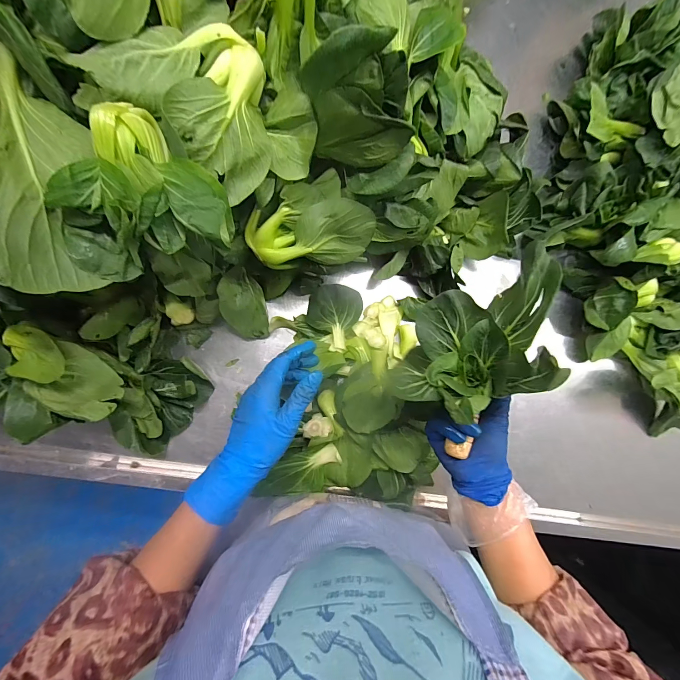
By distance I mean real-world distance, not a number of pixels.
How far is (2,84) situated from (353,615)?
456mm

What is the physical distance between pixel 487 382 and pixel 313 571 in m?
0.210

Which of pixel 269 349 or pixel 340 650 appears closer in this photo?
pixel 340 650

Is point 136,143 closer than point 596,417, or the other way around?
point 136,143

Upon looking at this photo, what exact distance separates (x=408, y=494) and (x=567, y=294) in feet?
1.259

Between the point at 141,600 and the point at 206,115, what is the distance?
38.0 cm

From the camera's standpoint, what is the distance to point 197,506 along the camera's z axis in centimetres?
28.3

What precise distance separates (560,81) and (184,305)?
66.8 centimetres

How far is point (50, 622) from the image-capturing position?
0.246 m

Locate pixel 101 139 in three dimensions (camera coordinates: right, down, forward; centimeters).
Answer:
(-17.6, -14.8, 24.1)

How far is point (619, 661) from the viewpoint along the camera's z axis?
27.3 cm

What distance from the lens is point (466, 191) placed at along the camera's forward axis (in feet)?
1.457

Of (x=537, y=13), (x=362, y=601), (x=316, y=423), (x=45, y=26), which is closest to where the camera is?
(x=362, y=601)

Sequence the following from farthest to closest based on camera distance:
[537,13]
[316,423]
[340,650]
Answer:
[537,13]
[316,423]
[340,650]

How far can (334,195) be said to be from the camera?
35.8 centimetres

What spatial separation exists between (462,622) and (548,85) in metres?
0.714

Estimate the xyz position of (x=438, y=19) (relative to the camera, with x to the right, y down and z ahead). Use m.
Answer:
(0.096, -0.313, 0.319)

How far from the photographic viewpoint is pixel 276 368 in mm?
327

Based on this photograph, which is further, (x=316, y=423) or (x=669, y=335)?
(x=669, y=335)

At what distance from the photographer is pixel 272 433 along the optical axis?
0.295 m

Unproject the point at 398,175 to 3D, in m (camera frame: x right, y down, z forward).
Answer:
(0.059, -0.164, 0.325)

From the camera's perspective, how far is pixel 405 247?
1.439 ft

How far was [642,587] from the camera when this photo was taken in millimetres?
858
